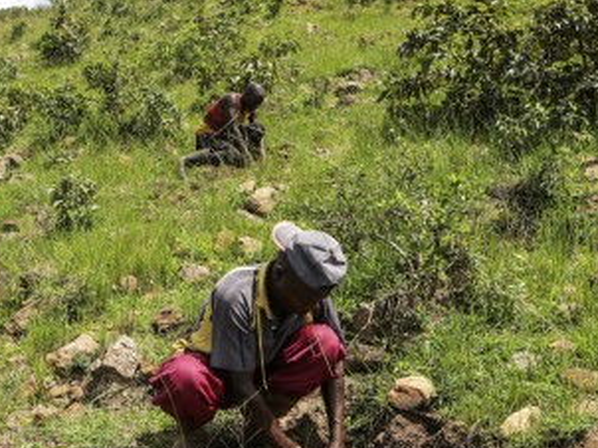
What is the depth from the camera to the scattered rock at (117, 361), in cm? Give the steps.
Edge pixels: (96, 362), (142, 362)
Physical size across the view ≈ 21.9 cm
Size in pixels = 142 − 96 = 46 px
Focal length ≈ 740 px
Distance from the camera = focal length × physical size ÷ size in pixels = 740 × 21.9 ÷ 46 = 352.3 cm
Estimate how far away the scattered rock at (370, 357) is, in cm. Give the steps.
Edge pixels: (348, 357), (389, 357)
Physical size across the view ≈ 18.4 cm
Size in pixels = 389 − 348 = 41 px
Distance from the camera = focal length × physical size ÷ size in pixels = 740 × 18.4 ÷ 41 = 332.1 cm
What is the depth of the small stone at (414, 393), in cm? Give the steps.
Edge pixels: (387, 393), (435, 393)
Physical size across the view ≈ 19.0 cm
Size in pixels = 435 − 387 = 48 px
Distance from the camera = focal length × physical size ÷ size in pixels = 740 × 19.0 ÷ 48 = 292.9 cm
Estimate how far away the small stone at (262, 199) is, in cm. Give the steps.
Edge pixels: (243, 201), (277, 201)
Physical size across the view ≈ 24.5 cm
Size in pixels = 277 − 243 = 34 px
Distance from the camera = focal length × physical size ÷ size in pixels = 740 × 24.5 ÷ 34 = 533.2 cm
